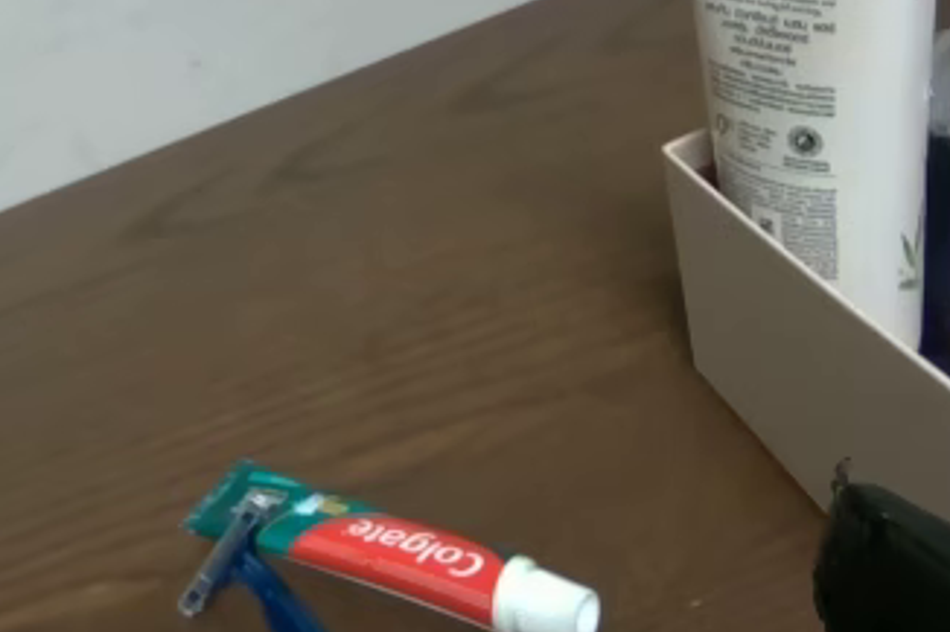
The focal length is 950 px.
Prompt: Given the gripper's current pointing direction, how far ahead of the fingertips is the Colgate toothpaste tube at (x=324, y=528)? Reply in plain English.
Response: Looking down the gripper's axis, the fingertips are behind the Colgate toothpaste tube at (x=324, y=528) by 15.1 centimeters.

